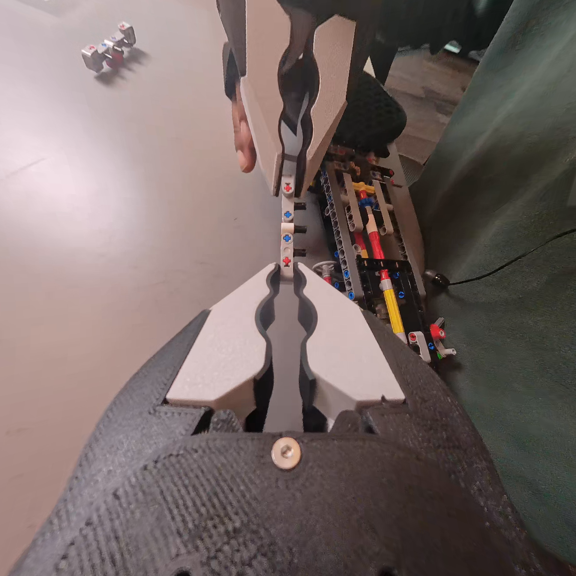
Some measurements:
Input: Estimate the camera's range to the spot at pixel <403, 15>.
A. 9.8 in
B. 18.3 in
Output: A. 9.8 in
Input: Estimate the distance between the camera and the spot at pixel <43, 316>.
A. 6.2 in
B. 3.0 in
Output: A. 6.2 in
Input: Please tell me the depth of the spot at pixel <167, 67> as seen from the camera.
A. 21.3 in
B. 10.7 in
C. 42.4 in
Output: B. 10.7 in
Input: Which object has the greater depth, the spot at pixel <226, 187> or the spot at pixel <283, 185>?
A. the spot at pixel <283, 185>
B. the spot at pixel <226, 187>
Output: B. the spot at pixel <226, 187>
